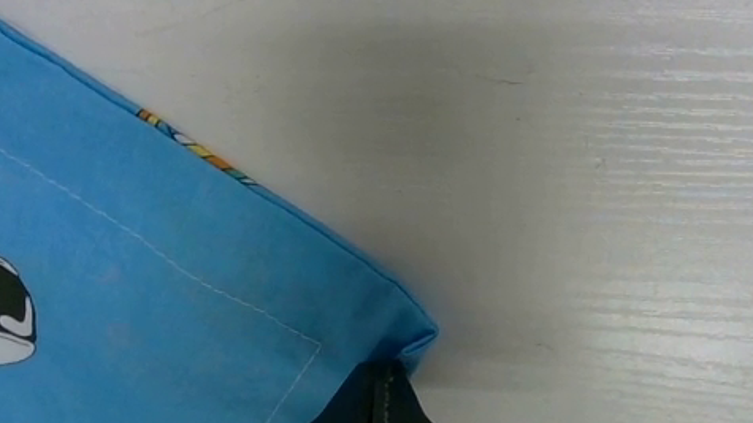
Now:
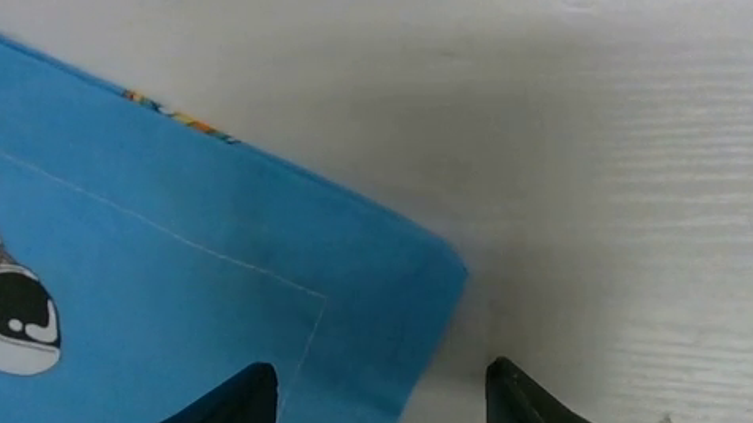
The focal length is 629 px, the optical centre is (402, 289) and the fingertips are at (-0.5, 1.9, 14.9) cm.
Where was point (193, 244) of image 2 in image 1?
[188, 274]
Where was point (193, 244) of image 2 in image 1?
[188, 274]
